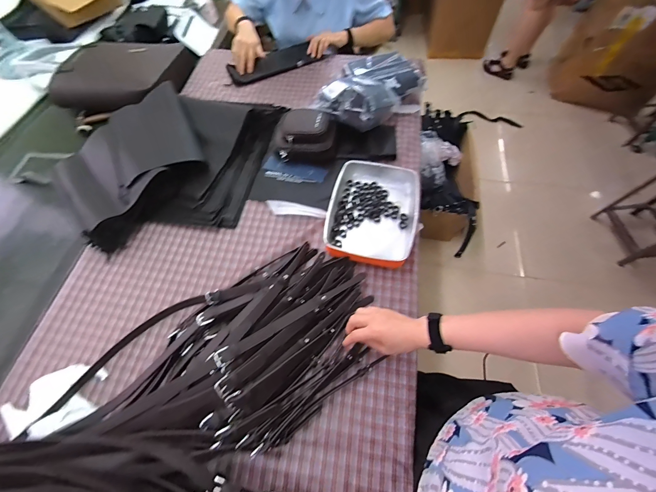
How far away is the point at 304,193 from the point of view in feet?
2.536

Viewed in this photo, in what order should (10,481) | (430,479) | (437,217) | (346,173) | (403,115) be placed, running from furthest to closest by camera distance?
(437,217) → (403,115) → (346,173) → (10,481) → (430,479)

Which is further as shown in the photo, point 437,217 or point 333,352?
point 437,217

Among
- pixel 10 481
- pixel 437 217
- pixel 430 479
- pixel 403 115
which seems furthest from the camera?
pixel 437 217

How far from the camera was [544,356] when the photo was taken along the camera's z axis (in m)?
0.383

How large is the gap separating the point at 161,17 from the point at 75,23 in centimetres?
34.6

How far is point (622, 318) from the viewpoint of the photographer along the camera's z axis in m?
0.291

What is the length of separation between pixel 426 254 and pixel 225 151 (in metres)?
1.016

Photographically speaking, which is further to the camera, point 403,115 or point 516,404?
point 403,115

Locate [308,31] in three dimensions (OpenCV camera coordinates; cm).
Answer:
(-7.2, -79.5, 107.7)

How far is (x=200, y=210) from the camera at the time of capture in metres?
0.720

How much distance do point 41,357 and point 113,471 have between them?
316 mm

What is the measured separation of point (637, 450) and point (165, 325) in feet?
2.289

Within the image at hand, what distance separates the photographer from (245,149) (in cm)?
81.2

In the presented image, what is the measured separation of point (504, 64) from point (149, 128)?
2.048 m

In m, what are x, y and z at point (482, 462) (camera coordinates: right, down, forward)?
(0.163, 0.227, 0.305)

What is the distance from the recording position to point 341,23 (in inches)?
41.34

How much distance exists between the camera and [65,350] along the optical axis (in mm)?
599

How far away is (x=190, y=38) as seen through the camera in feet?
3.506

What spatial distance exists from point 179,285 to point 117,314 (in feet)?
0.457

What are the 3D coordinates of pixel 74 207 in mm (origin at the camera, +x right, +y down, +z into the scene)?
(-614, -93, 704)

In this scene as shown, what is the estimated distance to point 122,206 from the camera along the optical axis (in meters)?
0.693

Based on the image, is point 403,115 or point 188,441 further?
point 403,115
